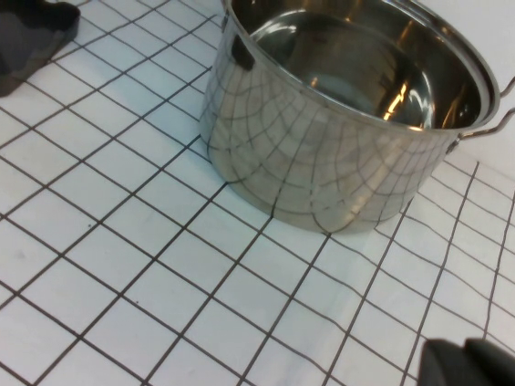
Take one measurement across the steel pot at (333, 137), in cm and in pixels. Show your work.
Physical span ≈ 23.2 cm
Opposite edges: (200, 117), (492, 117)
Span in the image = 492 − 200 = 292 px
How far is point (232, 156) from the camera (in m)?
0.451
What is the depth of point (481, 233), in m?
0.539
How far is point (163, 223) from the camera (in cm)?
42.4
